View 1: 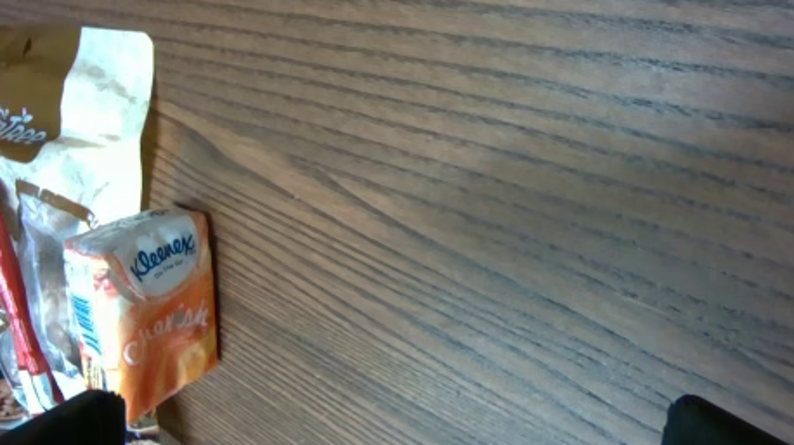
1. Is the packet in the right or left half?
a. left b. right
a
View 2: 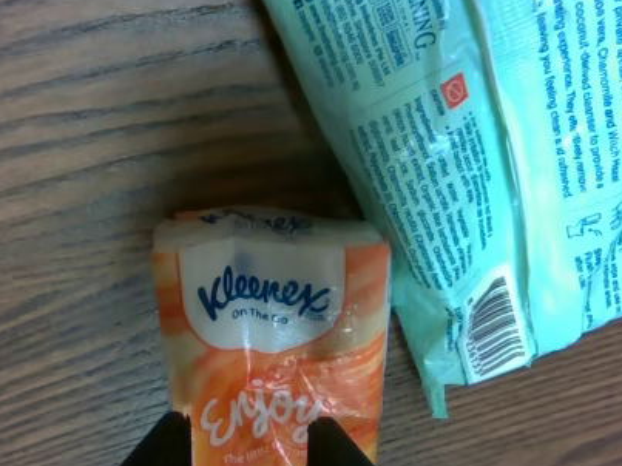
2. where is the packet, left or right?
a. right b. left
a
